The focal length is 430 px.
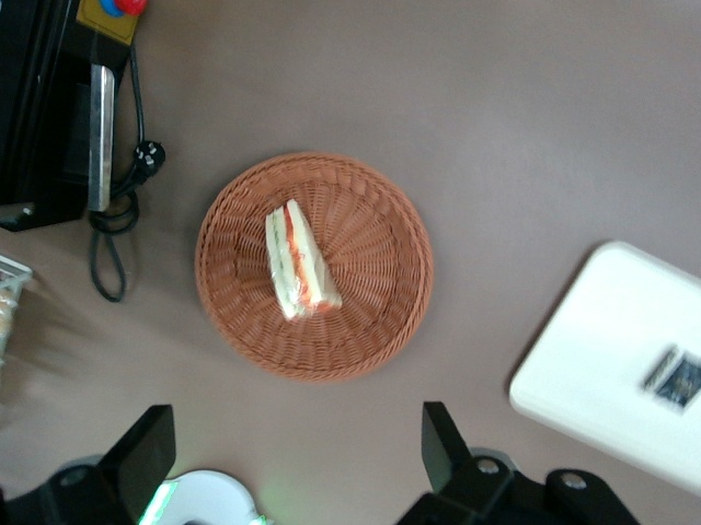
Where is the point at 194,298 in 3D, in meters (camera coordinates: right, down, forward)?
(-0.224, 0.042, 0.597)

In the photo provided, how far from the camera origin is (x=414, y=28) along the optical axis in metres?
0.50

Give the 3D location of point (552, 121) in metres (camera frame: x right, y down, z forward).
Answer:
(0.246, -0.182, 0.523)

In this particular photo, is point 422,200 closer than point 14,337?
Yes

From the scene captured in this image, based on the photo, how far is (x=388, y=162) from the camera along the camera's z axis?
54.2 cm

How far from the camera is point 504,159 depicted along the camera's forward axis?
536 mm

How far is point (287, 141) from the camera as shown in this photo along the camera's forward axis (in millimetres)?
540

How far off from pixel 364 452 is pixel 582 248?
1.408 feet

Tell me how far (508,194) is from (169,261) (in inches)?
18.29

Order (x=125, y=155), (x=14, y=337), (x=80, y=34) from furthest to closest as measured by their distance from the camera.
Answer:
(x=14, y=337) → (x=125, y=155) → (x=80, y=34)

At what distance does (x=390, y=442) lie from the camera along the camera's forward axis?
642mm

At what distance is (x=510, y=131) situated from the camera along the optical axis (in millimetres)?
528

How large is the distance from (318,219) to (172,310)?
25.0 centimetres

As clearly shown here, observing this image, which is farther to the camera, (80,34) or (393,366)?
(393,366)

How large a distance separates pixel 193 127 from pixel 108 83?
11.1cm

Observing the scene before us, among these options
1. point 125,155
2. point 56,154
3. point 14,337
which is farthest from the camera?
point 14,337

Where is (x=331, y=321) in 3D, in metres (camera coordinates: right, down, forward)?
(-0.031, 0.073, 0.589)

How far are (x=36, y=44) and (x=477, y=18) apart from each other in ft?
1.52

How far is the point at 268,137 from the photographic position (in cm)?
54.0

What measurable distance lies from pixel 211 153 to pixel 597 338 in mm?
578

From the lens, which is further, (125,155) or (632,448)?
(632,448)

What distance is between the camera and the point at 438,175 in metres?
0.54

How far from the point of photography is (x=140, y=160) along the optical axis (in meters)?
0.53
